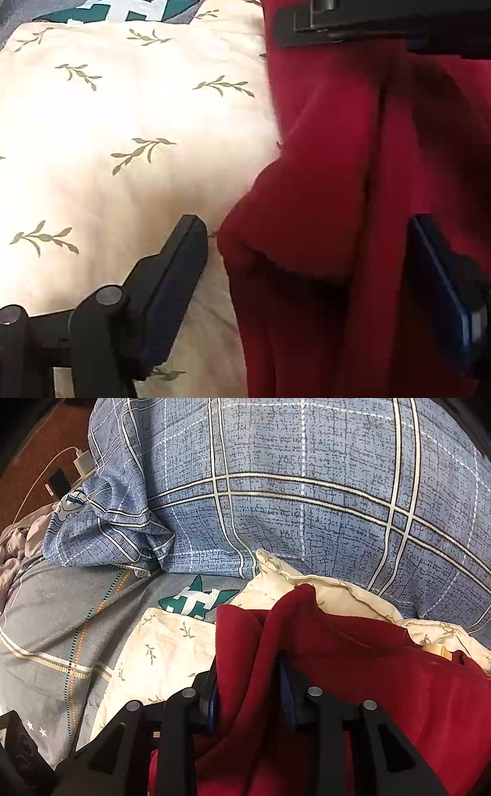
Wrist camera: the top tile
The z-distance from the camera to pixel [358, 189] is 10 cm.
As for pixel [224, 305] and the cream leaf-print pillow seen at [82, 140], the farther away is the cream leaf-print pillow seen at [82, 140].
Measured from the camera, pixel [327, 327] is 10 cm away.
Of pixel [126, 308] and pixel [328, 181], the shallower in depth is pixel [126, 308].
